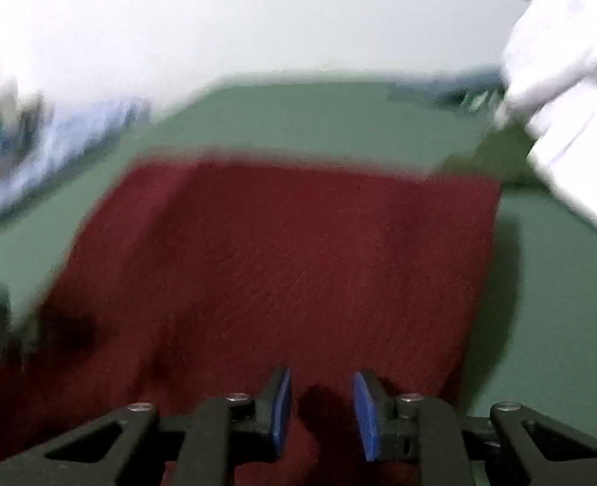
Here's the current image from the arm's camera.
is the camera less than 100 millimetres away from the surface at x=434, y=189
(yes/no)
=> no
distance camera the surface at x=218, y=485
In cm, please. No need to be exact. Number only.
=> 6
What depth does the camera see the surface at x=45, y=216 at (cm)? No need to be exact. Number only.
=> 44
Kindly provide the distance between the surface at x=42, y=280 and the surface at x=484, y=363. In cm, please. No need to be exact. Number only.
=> 34
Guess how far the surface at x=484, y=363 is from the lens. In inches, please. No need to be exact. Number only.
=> 8
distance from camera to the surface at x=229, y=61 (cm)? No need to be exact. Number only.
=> 73
